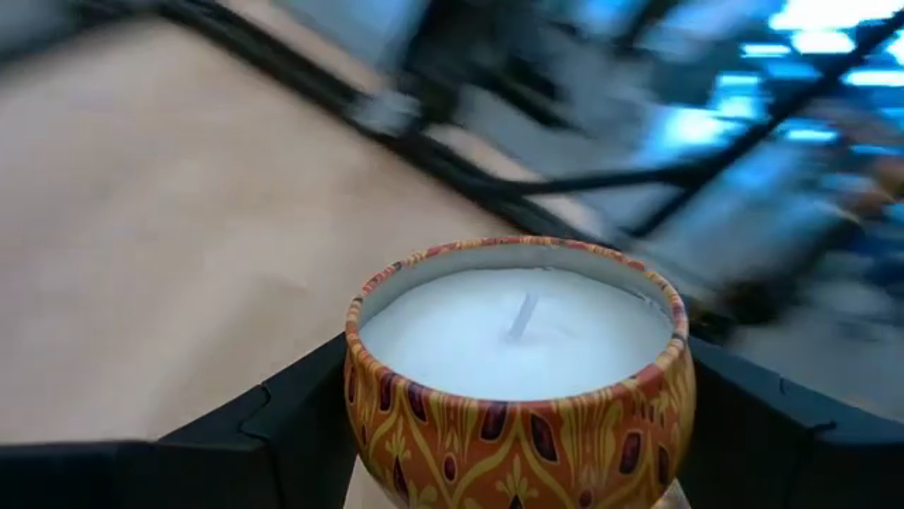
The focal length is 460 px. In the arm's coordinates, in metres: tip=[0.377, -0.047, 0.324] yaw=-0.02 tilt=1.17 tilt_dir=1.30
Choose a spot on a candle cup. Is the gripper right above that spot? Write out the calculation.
Candle cup: at (582, 450)
Spot straight below the gripper: (497, 338)
Error right in the picture: about -0.011 m (as if seen from straight overhead; perspective puts the point's pixel right of the landing spot)
Error up in the picture: about -0.039 m
Picture right, in the arm's axes = (cos(yaw), sin(yaw)) = (cos(-0.02), sin(-0.02)) = (1.000, -0.020)
Picture up, in the arm's axes = (-sin(yaw), cos(yaw)) = (0.020, 1.000)
Move = error right * picture right + error up * picture up = -0.011 * (1.000, -0.020) + (-0.039) * (0.020, 1.000) = (-0.012, -0.039) m
Target = tip + move = (0.377, -0.047) + (-0.012, -0.039) = (0.365, -0.086) m
Distance to move = sqrt((-0.012)^2 + (-0.039)^2) = 0.041 m
Lined up (within 0.02 m)? 0.041 >= 0.02, so no
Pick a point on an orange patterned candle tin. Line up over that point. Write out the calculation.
Orange patterned candle tin: at (485, 417)
Spot straight below the gripper: (497, 338)
Error right in the picture: about -0.023 m
Error up in the picture: about -0.036 m
Picture right, in the arm's axes = (cos(yaw), sin(yaw)) = (cos(-0.02), sin(-0.02)) = (1.000, -0.020)
Picture up, in the arm's axes = (-sin(yaw), cos(yaw)) = (0.020, 1.000)
Move = error right * picture right + error up * picture up = -0.023 * (1.000, -0.020) + (-0.036) * (0.020, 1.000) = (-0.024, -0.036) m
Target = tip + move = (0.377, -0.047) + (-0.024, -0.036) = (0.353, -0.083) m
Distance to move = sqrt((-0.024)^2 + (-0.036)^2) = 0.043 m
Lined up before moving (within 0.02 m)? 0.043 >= 0.02, so no
